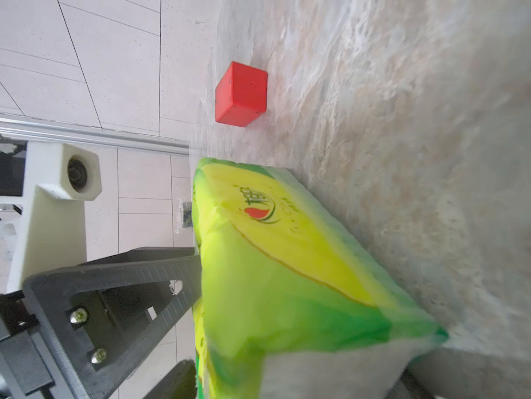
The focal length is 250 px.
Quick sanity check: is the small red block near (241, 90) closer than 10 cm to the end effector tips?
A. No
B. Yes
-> A. No
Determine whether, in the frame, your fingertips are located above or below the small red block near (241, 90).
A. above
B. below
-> B. below
